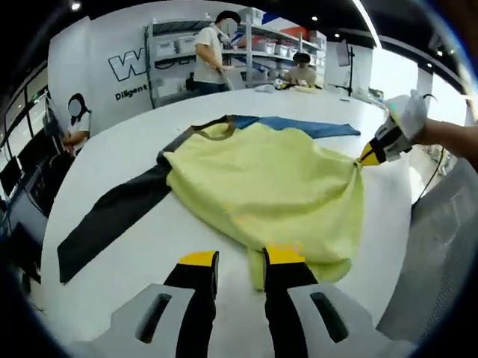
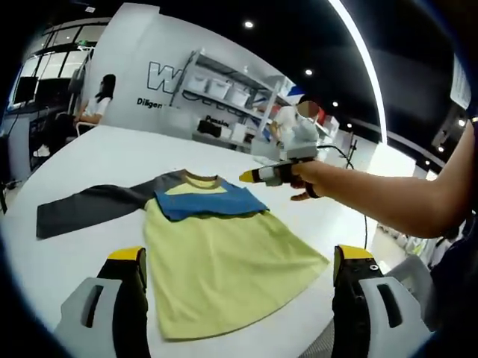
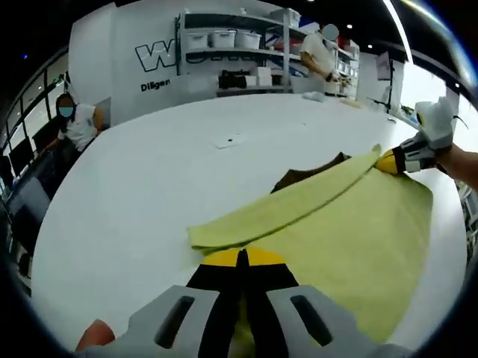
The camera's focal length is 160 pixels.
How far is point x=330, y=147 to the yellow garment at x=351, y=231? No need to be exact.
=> Between point x=330, y=147 and the yellow garment at x=351, y=231, the distance is 21 centimetres.
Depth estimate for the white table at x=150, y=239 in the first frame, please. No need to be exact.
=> The z-distance from the camera to the white table at x=150, y=239 in the first frame is 17 centimetres.
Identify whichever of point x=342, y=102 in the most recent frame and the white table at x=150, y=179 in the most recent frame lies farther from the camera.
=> Between point x=342, y=102 in the most recent frame and the white table at x=150, y=179 in the most recent frame, the more distant from the lens is point x=342, y=102 in the most recent frame.
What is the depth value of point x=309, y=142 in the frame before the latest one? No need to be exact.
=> The photo places point x=309, y=142 in the frame before the latest one at a depth of 28 centimetres.
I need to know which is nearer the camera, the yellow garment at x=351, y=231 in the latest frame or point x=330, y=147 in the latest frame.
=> Checking the yellow garment at x=351, y=231 in the latest frame against point x=330, y=147 in the latest frame, the one with less depth is the yellow garment at x=351, y=231 in the latest frame.
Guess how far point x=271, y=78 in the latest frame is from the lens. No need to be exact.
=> The z-distance from the camera to point x=271, y=78 in the latest frame is 211 centimetres.
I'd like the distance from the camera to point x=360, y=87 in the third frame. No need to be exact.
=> The camera sees point x=360, y=87 in the third frame at a depth of 324 centimetres.
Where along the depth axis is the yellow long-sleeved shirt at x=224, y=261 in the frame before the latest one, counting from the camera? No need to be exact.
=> The z-distance from the camera to the yellow long-sleeved shirt at x=224, y=261 in the frame before the latest one is 23 centimetres.
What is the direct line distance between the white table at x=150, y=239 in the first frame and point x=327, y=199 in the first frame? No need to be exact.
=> The white table at x=150, y=239 in the first frame and point x=327, y=199 in the first frame sit about 24 centimetres from each other.
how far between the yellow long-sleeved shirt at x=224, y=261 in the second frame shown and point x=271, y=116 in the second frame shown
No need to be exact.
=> In the real scene, the yellow long-sleeved shirt at x=224, y=261 in the second frame shown and point x=271, y=116 in the second frame shown are separated by 305 centimetres, point to point.
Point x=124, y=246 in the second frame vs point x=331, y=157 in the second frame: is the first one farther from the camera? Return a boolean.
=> False
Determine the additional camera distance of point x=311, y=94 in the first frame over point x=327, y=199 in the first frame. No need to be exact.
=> Along the optical axis, point x=311, y=94 in the first frame is offset behind point x=327, y=199 in the first frame by 84 centimetres.
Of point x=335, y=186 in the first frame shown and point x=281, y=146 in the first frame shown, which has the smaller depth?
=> Of point x=335, y=186 in the first frame shown and point x=281, y=146 in the first frame shown, nearest the camera position is point x=335, y=186 in the first frame shown.
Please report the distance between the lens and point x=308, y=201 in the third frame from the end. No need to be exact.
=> The z-distance from the camera to point x=308, y=201 in the third frame from the end is 18 centimetres.
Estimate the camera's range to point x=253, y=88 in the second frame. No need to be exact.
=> The camera is separated from point x=253, y=88 in the second frame by 277 centimetres.
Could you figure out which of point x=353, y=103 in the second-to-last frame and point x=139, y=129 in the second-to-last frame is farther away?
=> Looking at point x=353, y=103 in the second-to-last frame and point x=139, y=129 in the second-to-last frame, the one further back is point x=353, y=103 in the second-to-last frame.
